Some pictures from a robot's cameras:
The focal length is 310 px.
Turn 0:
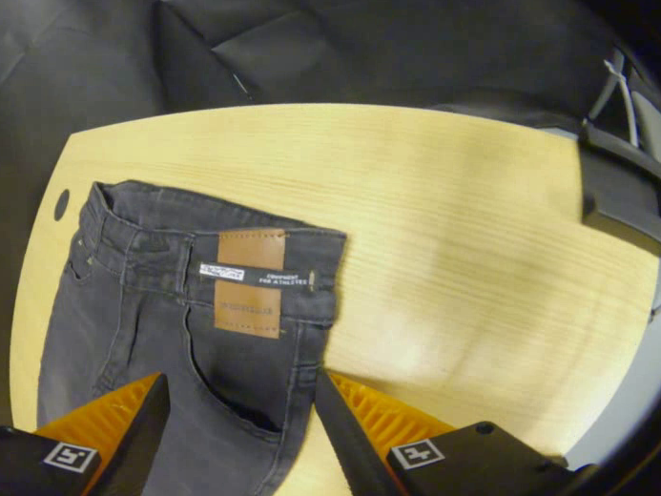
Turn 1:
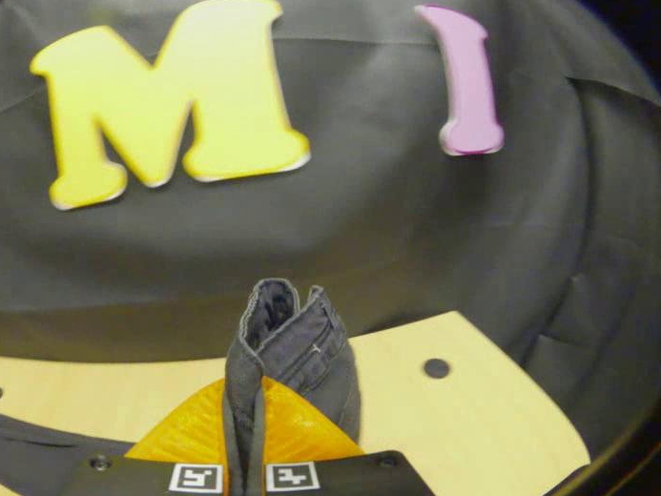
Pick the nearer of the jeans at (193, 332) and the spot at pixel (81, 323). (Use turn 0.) The jeans at (193, 332).
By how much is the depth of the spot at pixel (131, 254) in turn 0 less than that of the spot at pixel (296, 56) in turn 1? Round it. 17 cm.
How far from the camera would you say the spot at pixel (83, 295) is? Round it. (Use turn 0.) 23 cm.
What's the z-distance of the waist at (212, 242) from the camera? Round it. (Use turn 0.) 19 cm.
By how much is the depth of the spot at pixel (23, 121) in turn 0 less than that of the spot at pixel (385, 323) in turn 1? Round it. 33 cm.
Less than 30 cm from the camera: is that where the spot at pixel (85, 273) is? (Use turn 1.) No.
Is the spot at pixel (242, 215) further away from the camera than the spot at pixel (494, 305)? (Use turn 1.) No.
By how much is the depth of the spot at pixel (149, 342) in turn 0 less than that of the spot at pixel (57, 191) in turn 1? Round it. 15 cm.
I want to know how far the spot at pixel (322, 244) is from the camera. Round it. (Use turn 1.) 50 cm.
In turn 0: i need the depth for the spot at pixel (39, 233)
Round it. 34 cm.
